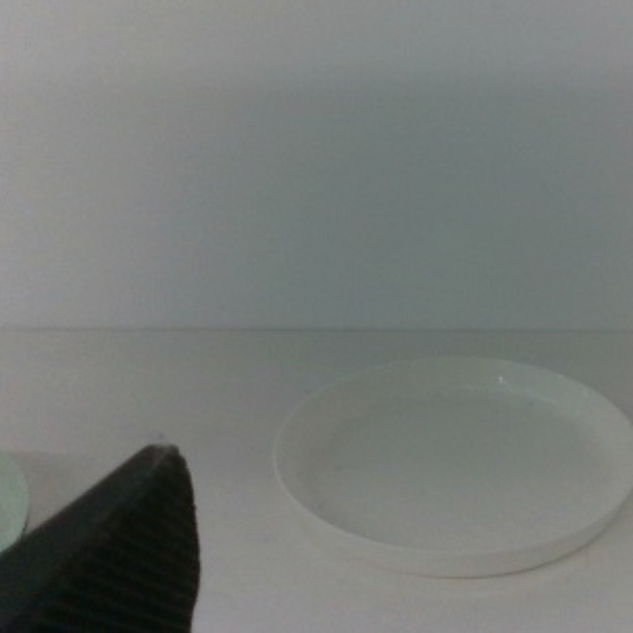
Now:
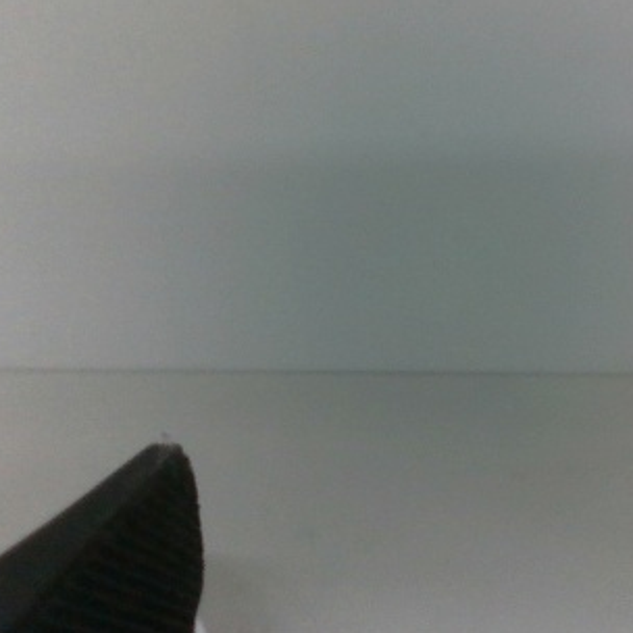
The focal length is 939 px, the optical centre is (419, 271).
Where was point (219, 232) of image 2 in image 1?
[83, 158]
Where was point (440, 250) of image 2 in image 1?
[302, 183]
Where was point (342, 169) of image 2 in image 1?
[210, 91]
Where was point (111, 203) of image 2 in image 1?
out of view
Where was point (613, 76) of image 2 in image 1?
[463, 3]
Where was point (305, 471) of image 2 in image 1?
[149, 392]
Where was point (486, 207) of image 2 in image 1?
[347, 135]
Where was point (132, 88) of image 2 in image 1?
out of view
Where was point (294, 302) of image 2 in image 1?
[154, 242]
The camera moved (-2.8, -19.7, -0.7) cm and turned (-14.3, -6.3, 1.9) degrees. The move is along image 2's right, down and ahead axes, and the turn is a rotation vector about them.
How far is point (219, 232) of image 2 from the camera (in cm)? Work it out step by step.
In image 1: (83, 158)
Lens distortion: small
With the camera's turn undone = (83, 158) rotated by (14.3, 6.3, -1.9) degrees = (172, -74)
Parallax in y = -74 - 232 = -306 px
Pixels from centre = -74 - 271 = -345 px
Depth = (focal length * move down - pixels from centre * move ahead) / parallax = (939 * (-19.7) - (-345) * (-0.7)) / (-306) = (-18498.3 - 241.5) / (-306) = -18739.8 / (-306) = 61.2 cm
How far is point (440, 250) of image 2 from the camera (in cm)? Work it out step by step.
In image 1: (302, 183)
Lens distortion: small
With the camera's turn undone = (302, 183) rotated by (14.3, 6.3, -1.9) degrees = (396, -60)
Parallax in y = -60 - 250 = -310 px
Pixels from centre = -60 - 271 = -331 px
Depth = (focal length * move down - pixels from centre * move ahead) / parallax = (939 * (-19.7) - (-331) * (-0.7)) / (-310) = (-18498.3 - 231.7) / (-310) = -18730 / (-310) = 60.4 cm
